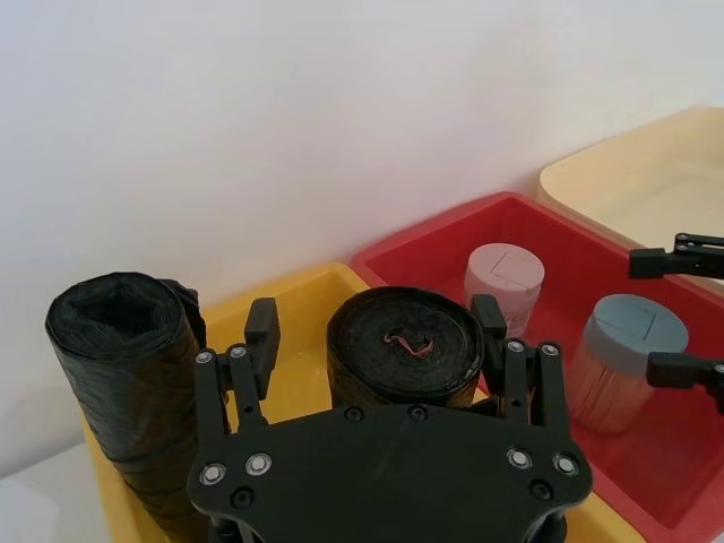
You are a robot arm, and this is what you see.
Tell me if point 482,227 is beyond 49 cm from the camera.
No.

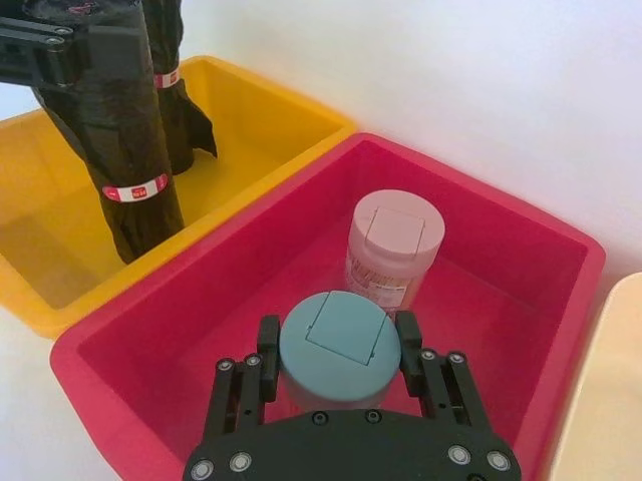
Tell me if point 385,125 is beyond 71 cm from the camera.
No.

